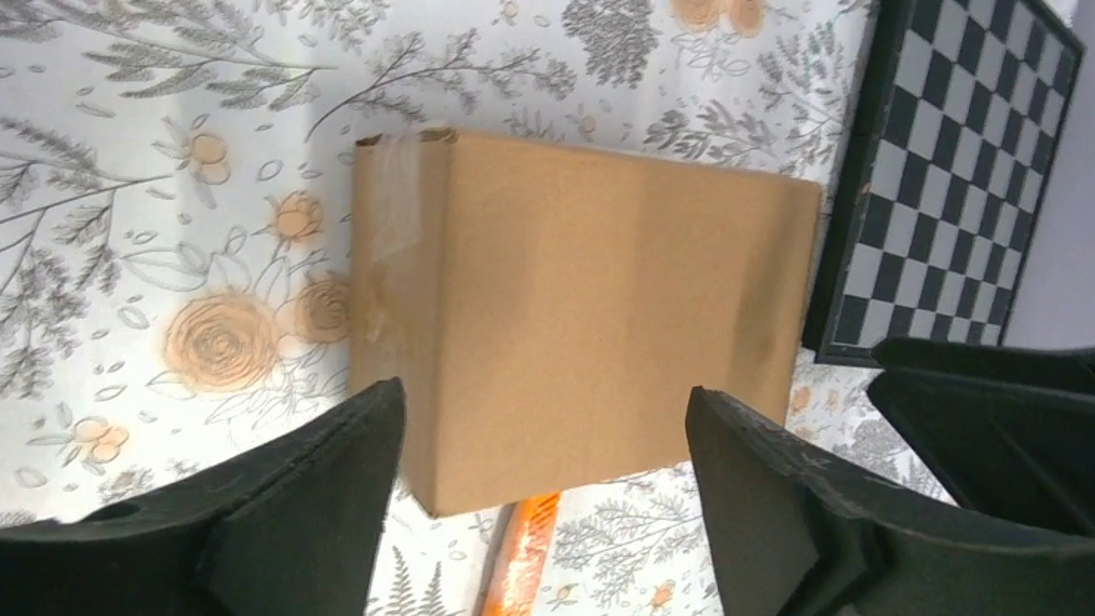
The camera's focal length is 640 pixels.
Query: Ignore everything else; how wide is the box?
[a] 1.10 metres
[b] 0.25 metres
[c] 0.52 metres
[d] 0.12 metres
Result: d
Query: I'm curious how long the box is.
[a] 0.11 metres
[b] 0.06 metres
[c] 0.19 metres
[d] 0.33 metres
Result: c
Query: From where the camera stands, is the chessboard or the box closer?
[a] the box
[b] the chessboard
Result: a
